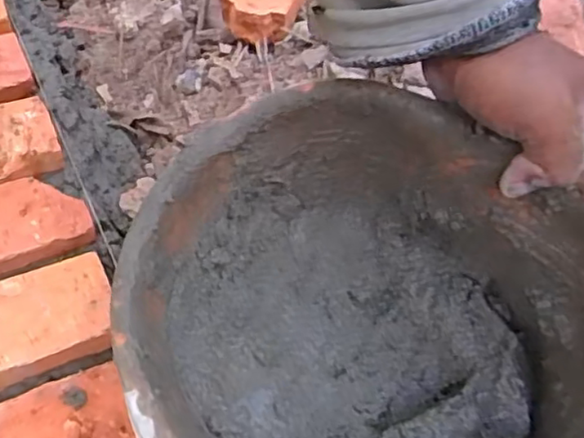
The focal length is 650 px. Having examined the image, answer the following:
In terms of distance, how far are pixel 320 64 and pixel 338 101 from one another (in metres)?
0.25

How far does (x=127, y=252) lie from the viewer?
37.6cm

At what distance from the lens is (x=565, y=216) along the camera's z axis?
0.37m

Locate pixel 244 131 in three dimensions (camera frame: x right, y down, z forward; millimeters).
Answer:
(-31, -55, 407)

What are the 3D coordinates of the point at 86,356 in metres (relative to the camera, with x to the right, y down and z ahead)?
(-0.170, 0.114, 0.512)

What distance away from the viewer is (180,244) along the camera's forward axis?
418mm

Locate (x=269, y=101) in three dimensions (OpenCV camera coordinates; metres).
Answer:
(-0.015, -0.072, 0.404)

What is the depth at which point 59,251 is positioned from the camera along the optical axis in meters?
0.56

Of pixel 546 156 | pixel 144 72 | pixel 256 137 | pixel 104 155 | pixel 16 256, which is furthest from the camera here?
pixel 144 72

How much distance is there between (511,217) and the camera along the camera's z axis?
1.293ft

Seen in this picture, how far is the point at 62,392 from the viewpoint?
0.48 meters

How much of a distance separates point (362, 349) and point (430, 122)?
16.2 cm

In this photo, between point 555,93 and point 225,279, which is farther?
point 225,279

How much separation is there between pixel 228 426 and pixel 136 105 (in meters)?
0.47

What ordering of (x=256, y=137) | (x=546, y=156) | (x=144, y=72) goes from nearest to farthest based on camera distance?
1. (x=546, y=156)
2. (x=256, y=137)
3. (x=144, y=72)

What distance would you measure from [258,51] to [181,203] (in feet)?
1.15

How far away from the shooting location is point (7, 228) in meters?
0.54

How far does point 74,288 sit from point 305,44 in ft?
1.12

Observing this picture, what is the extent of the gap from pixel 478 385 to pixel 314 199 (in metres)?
0.16

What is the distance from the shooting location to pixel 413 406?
1.473 feet

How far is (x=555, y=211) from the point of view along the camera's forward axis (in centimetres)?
37.0

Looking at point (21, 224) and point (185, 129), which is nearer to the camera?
point (21, 224)

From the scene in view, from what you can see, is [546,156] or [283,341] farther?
[283,341]
